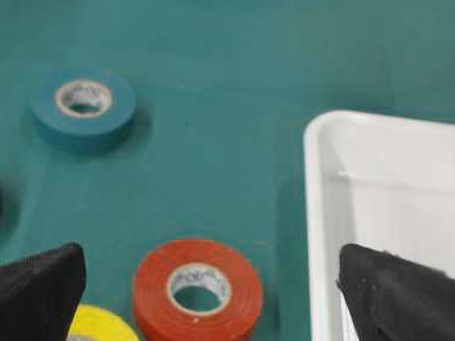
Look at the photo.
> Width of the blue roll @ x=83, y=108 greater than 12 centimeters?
Nope
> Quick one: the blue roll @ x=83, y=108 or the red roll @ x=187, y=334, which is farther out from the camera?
The blue roll
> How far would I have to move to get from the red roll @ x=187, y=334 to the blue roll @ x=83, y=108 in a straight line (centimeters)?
~19.5 centimeters
